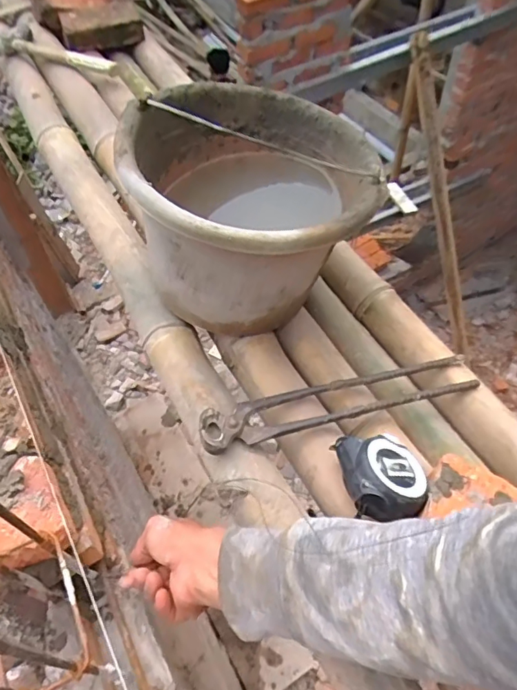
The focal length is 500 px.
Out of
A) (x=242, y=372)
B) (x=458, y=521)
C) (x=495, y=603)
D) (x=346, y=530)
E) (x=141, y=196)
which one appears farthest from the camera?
(x=242, y=372)

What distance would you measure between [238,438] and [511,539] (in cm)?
26.6

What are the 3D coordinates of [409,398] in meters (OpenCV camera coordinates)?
(0.165, 0.058, 0.545)

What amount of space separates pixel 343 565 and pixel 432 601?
0.067m

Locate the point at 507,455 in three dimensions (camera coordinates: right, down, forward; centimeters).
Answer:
(26.3, 11.6, 52.8)

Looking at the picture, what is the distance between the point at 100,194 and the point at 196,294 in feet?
1.085

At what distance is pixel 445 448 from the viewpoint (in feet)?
1.802

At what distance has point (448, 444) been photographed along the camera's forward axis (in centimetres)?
55.1

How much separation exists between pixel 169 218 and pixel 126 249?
0.924ft

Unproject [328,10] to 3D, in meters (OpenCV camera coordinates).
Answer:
(0.286, -1.363, 2.046)

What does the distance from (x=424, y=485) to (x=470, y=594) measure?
17.7 cm

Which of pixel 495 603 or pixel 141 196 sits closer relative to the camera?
pixel 495 603

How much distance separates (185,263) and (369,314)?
27.7cm

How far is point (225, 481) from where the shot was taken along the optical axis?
1.611ft

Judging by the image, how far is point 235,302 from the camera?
21.10 inches

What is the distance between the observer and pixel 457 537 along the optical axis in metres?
0.320

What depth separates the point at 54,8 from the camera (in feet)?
3.532

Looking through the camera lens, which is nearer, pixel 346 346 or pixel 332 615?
pixel 332 615

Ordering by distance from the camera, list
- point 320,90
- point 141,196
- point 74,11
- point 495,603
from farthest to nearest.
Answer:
point 320,90, point 74,11, point 141,196, point 495,603

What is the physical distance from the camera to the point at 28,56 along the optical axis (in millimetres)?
1017

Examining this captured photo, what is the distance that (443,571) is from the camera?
0.304 metres

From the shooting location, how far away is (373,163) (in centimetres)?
52.6
